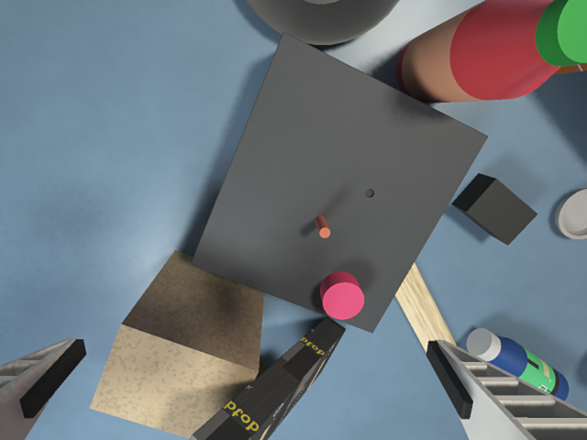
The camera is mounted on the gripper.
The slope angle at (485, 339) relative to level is 90 deg.
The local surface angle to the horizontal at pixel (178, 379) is 0 deg.
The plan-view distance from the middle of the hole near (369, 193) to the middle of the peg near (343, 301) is 0.083 m.
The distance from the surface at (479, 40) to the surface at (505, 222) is 0.190 m.
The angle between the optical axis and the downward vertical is 17 deg.
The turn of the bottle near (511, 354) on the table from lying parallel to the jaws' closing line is 35 deg.
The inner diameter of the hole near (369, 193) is 0.007 m.
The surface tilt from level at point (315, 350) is 90 deg.
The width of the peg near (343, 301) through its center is 0.032 m.
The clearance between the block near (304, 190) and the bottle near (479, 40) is 0.009 m.
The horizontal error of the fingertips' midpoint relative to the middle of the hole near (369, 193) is 0.078 m.
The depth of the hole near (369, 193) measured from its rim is 0.003 m.
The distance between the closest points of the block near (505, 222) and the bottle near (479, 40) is 0.080 m.
